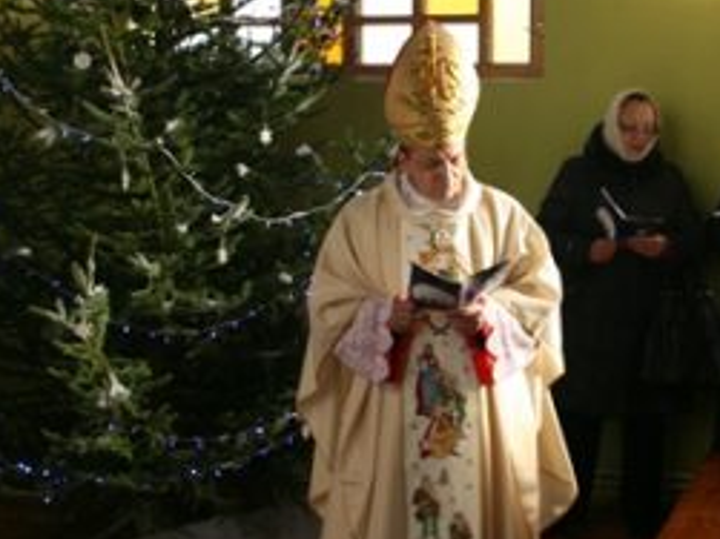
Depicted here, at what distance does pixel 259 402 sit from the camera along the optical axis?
26.9 ft

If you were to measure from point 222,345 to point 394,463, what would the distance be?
2.09 metres

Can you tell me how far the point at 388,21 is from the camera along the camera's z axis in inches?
376

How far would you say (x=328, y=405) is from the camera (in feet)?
21.0

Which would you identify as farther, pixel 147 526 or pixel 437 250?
pixel 147 526

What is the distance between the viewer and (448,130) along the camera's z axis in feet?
20.6

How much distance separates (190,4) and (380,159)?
1103mm

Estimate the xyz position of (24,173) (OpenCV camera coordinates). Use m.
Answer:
(-1.43, -0.41, 8.16)

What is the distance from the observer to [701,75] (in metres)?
8.92

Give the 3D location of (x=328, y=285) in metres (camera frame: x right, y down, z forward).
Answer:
(-0.10, 0.05, 6.34)

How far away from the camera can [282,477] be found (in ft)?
27.8

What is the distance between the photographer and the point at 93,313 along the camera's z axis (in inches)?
296

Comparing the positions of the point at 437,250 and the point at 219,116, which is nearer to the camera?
the point at 437,250

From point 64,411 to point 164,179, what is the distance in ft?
3.82

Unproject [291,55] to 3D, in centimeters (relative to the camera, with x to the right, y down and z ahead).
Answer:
(-30, -92, 823)

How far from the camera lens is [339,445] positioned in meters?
6.39

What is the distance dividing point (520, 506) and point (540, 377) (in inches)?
17.8

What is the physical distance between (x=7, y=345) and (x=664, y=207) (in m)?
2.94

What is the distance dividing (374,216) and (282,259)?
1.91m

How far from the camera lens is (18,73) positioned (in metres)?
8.14
